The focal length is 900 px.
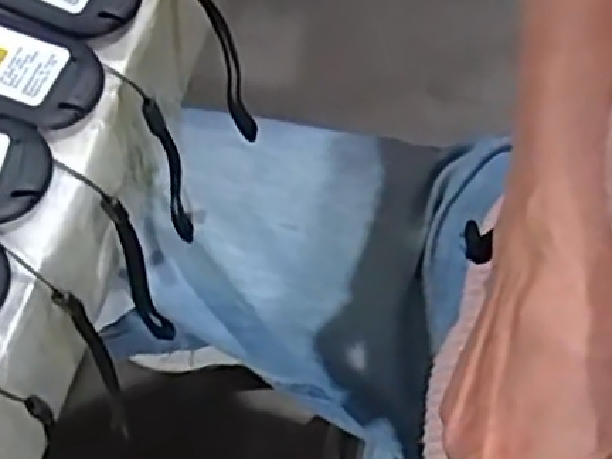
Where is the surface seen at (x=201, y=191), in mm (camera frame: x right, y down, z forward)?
(-62, -22, 518)

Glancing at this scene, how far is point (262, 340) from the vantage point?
0.546 m

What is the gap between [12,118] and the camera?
303mm

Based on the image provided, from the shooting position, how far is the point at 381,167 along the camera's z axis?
50.5 cm

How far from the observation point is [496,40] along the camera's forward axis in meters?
1.149

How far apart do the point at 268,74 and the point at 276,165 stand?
1.987ft

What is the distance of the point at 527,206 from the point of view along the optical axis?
0.976 feet

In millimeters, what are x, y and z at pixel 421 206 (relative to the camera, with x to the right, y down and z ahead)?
(63, -14, 504)

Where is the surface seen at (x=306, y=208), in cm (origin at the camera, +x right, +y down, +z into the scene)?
(-0.1, -1.2, 51.0)

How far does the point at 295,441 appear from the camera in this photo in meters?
0.903

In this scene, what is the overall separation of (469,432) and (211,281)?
276 millimetres

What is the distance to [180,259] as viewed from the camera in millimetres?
542

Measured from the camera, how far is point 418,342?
50.7cm

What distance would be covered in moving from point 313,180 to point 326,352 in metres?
0.100

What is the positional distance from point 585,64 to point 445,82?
81.4cm

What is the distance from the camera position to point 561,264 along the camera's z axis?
0.282 metres
